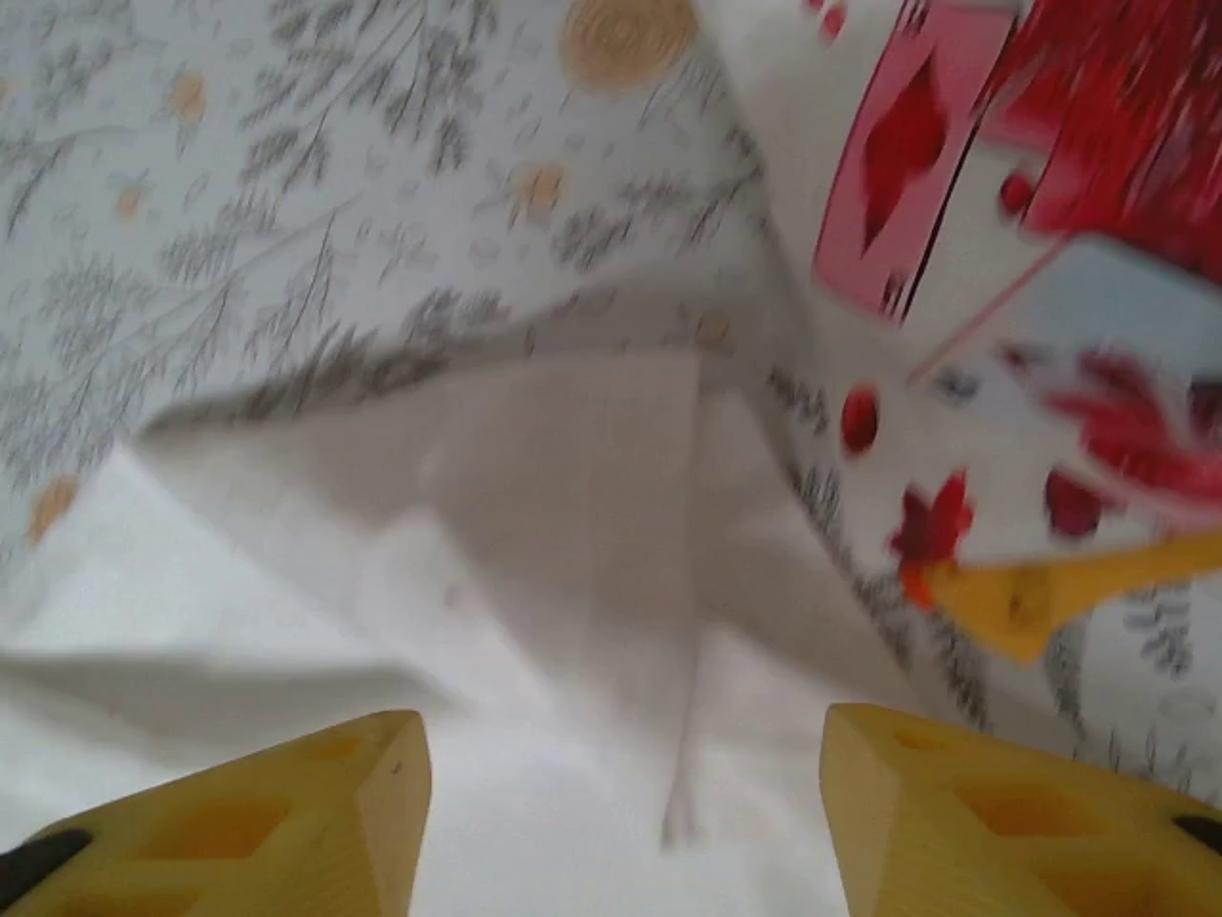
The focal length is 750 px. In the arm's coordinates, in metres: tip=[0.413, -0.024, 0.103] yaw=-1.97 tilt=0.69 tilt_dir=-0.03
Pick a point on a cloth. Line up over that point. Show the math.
Cloth: pixel (562, 553)
Going straight down, the gripper lands at: (722, 683)
Error right in the image ≈ -0.035 m
Error up in the image ≈ 0.030 m
Image right, in the arm's axes = (cos(yaw), sin(yaw)) = (cos(-1.97), sin(-1.97)) = (-0.389, -0.921)
Image up, in the arm's axes = (-sin(yaw), cos(yaw)) = (0.921, -0.389)
Move = error right × image right + error up × image up = -0.035 × (-0.389, -0.921) + 0.030 × (0.921, -0.389) = (0.041, 0.021) m
Goal = tip + move = (0.413, -0.024) + (0.041, 0.021) = (0.454, -0.003) m
Length of the move = √(0.041² + 0.021²) = 0.046 m
Already lined up (within 0.02 m)? 0.046 ≥ 0.02, so no
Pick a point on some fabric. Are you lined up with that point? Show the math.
Fabric: pixel (995, 199)
Going straight down, the gripper lands at: (722, 683)
Error right in the image ≈ 0.056 m
Error up in the image ≈ 0.079 m
Image right, in the arm's axes = (cos(yaw), sin(yaw)) = (cos(-1.97), sin(-1.97)) = (-0.389, -0.921)
Image up, in the arm's axes = (-sin(yaw), cos(yaw)) = (0.921, -0.389)
Move = error right × image right + error up × image up = 0.056 × (-0.389, -0.921) + 0.079 × (0.921, -0.389) = (0.051, -0.082) m
Goal = tip + move = (0.413, -0.024) + (0.051, -0.082) = (0.464, -0.106) m
Length of the move = √(0.051² + (-0.082)²) = 0.097 m
Lined up (within 0.02 m)? 0.097 ≥ 0.02, so no
